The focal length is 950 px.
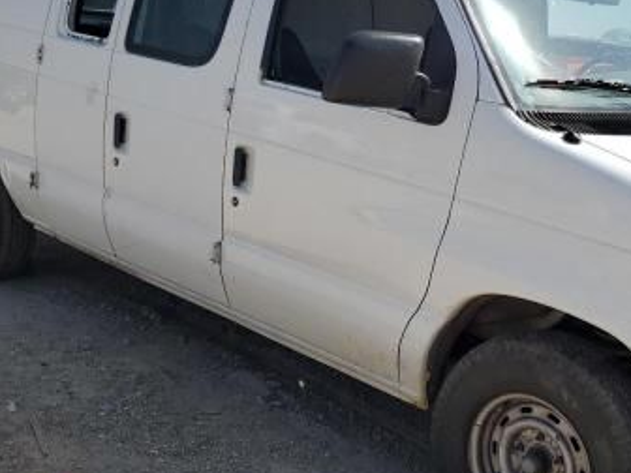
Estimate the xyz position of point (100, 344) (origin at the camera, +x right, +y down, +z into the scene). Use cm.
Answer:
(-110, 55, 505)

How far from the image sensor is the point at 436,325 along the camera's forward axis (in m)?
3.24

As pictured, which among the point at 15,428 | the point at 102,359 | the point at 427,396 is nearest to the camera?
the point at 427,396

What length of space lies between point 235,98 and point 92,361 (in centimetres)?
170

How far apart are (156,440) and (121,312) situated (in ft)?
5.11

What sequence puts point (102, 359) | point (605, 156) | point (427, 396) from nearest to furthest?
point (605, 156) → point (427, 396) → point (102, 359)

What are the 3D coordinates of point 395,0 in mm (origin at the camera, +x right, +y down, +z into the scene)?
(301, -889, 3544)

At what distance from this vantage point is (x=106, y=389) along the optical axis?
14.9 ft

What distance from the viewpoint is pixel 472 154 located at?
3091 millimetres

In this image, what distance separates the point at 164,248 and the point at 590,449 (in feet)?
7.09

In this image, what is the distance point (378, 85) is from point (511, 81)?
0.46 m

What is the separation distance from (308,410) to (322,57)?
1.66m

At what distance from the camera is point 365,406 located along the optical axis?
14.7ft

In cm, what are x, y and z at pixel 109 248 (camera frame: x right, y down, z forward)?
(-98, 6, 470)

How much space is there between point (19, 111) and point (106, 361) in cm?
139

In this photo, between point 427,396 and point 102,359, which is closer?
point 427,396

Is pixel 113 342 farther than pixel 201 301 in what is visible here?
Yes

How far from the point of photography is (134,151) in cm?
438

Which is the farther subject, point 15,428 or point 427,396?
point 15,428

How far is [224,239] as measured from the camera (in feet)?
13.1

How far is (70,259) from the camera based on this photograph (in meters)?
6.35

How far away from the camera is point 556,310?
297cm

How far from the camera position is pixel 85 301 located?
18.5 feet
